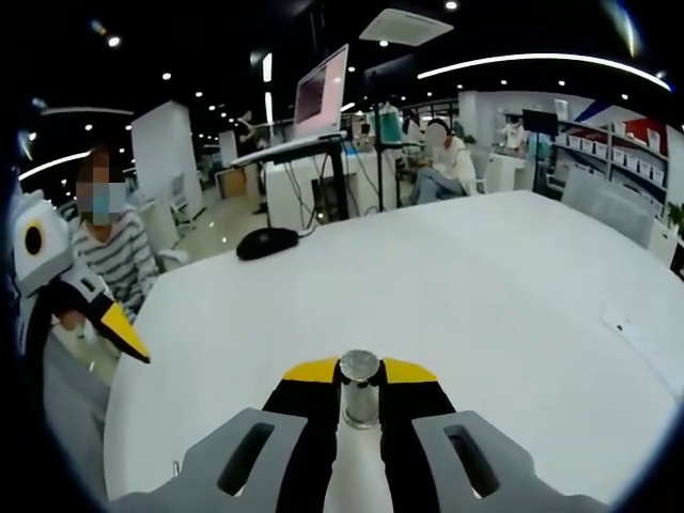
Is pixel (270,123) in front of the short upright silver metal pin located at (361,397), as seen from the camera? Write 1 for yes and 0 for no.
0
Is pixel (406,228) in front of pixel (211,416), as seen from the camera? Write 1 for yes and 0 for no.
0
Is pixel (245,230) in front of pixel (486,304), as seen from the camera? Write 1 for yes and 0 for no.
0
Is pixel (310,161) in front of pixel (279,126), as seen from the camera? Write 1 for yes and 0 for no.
1
